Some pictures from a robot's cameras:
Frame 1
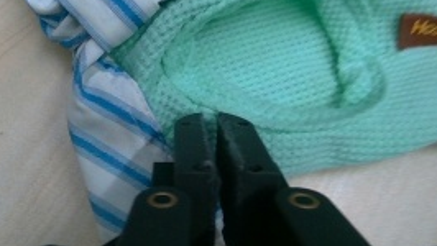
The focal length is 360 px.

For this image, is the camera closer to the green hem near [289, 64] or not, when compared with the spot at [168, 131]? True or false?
False
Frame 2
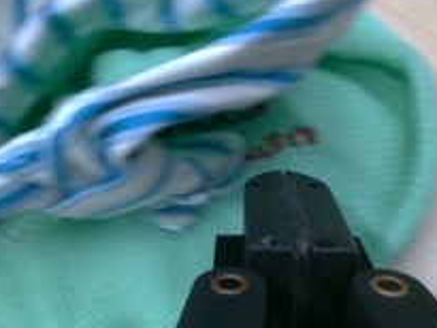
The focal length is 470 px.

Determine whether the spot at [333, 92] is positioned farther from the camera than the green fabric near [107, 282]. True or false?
True
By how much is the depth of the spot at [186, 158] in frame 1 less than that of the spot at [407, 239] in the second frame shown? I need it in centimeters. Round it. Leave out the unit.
4
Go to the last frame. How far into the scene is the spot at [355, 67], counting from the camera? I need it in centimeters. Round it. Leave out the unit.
14
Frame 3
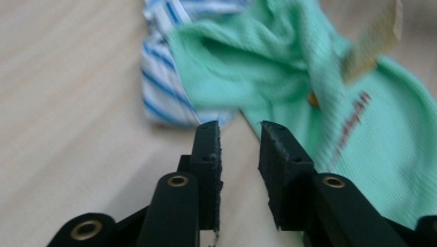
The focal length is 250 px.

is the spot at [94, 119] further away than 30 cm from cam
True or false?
False
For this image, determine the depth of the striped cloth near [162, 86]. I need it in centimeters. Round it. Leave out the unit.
15
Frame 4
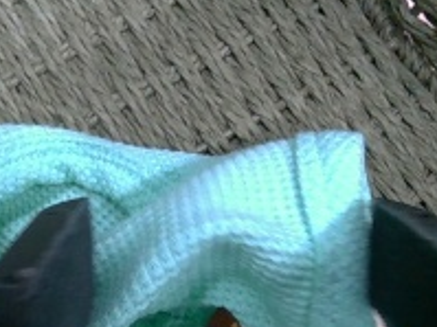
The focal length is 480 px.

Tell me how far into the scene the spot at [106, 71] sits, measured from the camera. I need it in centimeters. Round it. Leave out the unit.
15
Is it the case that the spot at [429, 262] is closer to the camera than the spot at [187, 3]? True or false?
True
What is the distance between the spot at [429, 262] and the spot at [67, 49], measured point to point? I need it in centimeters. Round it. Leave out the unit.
12
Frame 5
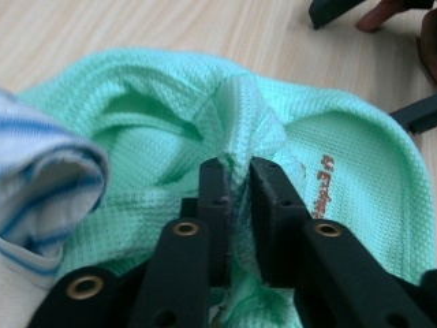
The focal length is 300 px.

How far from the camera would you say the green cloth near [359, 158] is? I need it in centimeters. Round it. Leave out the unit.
17
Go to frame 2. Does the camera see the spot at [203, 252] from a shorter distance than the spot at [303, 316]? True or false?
False
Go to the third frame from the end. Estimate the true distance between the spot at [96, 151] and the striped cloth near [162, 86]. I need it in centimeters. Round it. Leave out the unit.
5
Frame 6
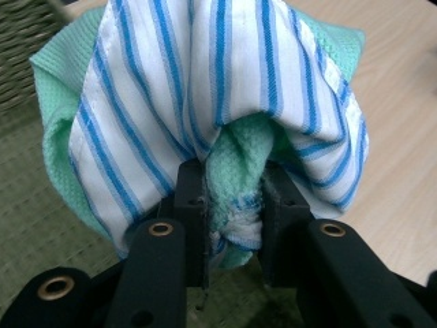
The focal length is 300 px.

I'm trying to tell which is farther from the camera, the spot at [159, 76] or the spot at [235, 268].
spot at [235, 268]
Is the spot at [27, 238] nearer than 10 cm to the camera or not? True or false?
False
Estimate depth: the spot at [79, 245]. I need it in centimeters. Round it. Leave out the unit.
27
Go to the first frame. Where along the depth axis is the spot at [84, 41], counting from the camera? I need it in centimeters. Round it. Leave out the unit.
11
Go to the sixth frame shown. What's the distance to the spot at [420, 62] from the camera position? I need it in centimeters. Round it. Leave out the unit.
45
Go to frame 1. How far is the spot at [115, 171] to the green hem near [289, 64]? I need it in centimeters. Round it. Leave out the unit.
7
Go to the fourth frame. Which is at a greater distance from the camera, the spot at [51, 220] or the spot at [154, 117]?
spot at [154, 117]
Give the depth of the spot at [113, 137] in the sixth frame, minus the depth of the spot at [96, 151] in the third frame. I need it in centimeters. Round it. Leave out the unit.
-6
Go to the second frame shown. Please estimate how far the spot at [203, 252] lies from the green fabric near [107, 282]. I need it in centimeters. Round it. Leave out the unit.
2
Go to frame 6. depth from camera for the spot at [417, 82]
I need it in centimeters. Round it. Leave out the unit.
43
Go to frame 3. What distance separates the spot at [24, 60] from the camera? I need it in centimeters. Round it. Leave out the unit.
17
